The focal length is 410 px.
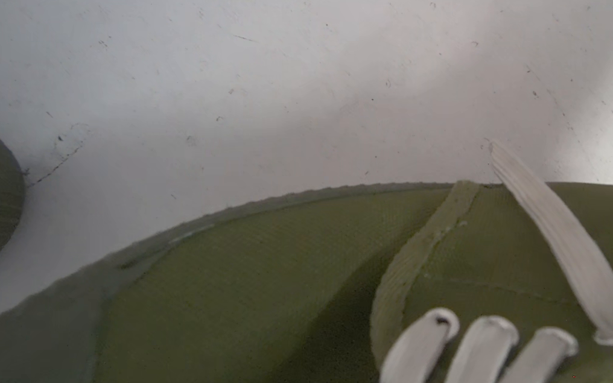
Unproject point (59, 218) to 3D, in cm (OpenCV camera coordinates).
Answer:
(-9.8, 0.9, 20.8)

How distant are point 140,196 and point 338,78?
0.103m

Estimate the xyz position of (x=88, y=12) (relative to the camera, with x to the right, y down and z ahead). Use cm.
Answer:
(-9.6, -7.9, 21.6)

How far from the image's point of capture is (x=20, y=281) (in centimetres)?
20.7

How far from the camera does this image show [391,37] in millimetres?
213

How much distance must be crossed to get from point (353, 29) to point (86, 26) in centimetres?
12.2

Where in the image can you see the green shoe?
(257,304)

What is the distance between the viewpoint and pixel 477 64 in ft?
0.690

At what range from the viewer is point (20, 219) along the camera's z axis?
200 mm

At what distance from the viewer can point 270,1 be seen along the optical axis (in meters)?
0.216

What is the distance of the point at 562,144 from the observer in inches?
8.01

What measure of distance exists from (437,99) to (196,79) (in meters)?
0.121

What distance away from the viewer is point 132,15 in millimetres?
215

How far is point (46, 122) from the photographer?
0.211 metres
